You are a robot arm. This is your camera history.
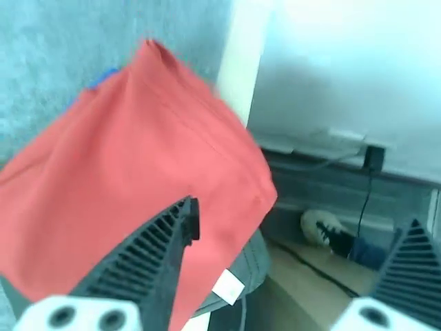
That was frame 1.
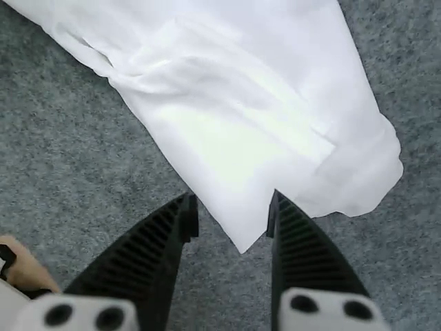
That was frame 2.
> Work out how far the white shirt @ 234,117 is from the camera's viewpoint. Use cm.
Approximately 20.3 cm
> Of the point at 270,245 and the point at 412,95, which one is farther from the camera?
The point at 270,245
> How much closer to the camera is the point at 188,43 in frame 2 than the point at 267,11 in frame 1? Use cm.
6.8 cm
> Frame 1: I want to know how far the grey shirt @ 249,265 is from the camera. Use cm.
Approximately 24.3 cm
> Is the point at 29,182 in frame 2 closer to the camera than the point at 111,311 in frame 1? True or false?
False
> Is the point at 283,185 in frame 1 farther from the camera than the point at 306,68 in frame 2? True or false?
True
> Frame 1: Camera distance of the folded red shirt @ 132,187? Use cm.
Approximately 22.7 cm
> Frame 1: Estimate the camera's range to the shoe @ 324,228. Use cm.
Approximately 86.8 cm
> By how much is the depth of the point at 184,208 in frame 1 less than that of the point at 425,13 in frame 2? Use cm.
5.4 cm
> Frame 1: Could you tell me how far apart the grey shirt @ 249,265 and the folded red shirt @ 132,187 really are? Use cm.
Approximately 10.8 cm
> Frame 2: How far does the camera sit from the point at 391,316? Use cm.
Approximately 27.8 cm
